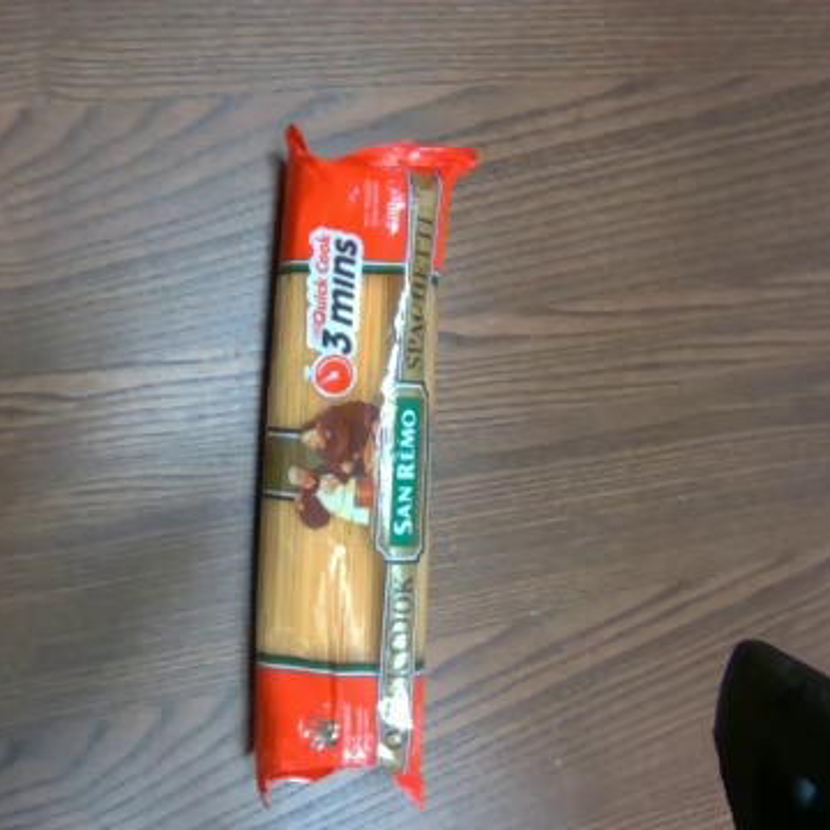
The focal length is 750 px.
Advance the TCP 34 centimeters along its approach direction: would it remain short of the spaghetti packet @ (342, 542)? no
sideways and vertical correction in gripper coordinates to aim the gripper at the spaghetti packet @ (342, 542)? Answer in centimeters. right: 1.4 centimeters and down: 12.5 centimeters
